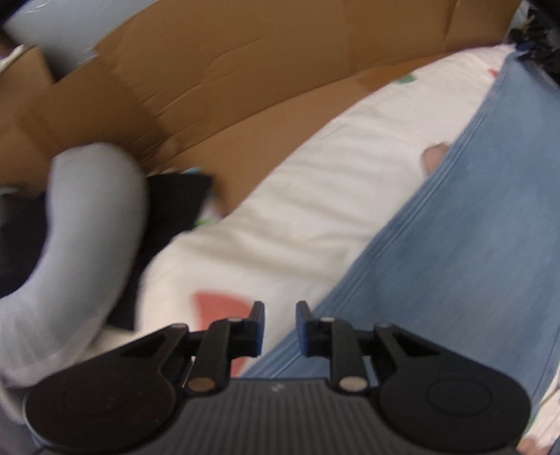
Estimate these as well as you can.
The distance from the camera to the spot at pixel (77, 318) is 150 millimetres.
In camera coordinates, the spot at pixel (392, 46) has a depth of 275 millimetres.
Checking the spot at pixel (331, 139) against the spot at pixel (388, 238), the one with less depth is the spot at pixel (388, 238).
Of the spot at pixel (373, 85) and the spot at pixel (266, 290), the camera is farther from the spot at pixel (373, 85).
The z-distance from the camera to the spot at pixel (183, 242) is 206 millimetres.
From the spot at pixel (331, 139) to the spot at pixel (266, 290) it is 177 millimetres.
